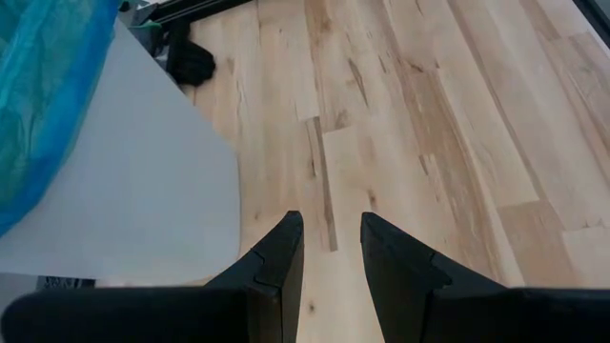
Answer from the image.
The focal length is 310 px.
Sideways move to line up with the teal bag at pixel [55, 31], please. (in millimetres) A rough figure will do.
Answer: left by 160 millimeters
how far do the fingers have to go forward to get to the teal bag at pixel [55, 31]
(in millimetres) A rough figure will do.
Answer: 102 millimeters
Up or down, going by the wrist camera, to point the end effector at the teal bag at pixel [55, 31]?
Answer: up
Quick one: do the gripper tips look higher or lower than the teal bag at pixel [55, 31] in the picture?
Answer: lower
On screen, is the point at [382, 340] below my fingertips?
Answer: yes
